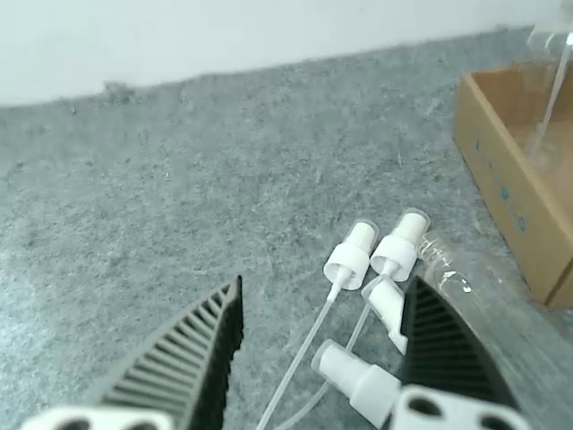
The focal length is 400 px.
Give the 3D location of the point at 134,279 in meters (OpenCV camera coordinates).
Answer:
(-0.100, 0.042, 0.268)

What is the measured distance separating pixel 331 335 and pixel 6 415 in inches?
7.21

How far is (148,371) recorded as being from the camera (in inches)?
3.37

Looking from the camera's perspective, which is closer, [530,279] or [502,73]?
[530,279]

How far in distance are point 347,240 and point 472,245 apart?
0.077 metres

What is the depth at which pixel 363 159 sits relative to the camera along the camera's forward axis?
1.042ft

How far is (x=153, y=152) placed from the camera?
36.3 centimetres

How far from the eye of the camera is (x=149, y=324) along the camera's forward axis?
0.243m

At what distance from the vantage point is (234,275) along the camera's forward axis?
0.259 m

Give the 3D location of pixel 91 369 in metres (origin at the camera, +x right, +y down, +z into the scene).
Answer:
(-0.109, 0.086, 0.229)

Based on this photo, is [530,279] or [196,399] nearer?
[196,399]

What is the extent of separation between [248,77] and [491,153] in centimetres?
26.7

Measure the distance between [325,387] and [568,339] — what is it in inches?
4.91

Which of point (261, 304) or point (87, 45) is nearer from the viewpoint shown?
point (261, 304)

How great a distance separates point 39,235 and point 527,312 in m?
0.335

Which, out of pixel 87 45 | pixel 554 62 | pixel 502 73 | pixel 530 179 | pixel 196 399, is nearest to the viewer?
pixel 196 399

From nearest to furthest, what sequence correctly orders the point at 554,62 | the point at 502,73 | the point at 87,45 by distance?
the point at 554,62 → the point at 502,73 → the point at 87,45

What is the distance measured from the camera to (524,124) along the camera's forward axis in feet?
1.021

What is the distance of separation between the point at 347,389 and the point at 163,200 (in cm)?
20.3

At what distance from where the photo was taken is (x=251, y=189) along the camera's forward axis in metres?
0.311

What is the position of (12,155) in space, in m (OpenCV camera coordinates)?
(-0.267, -0.060, 0.397)

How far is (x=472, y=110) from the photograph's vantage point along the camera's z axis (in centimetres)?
27.2

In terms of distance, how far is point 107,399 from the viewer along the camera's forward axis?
7.7 centimetres
